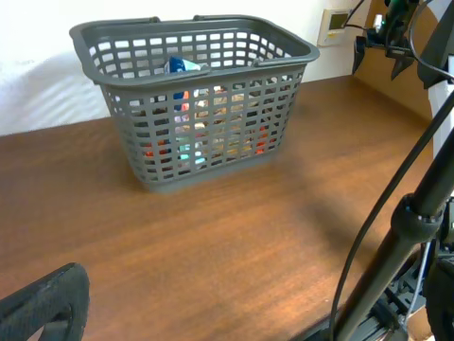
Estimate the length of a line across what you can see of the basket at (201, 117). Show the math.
Real size ≈ 37.0 cm
Edge pixels: (193, 19), (202, 179)
Size in pixels = √((202 − 193)² + (179 − 19)²) = 160 px
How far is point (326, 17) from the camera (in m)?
1.035
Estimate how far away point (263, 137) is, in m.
0.697
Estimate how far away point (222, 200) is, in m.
0.663
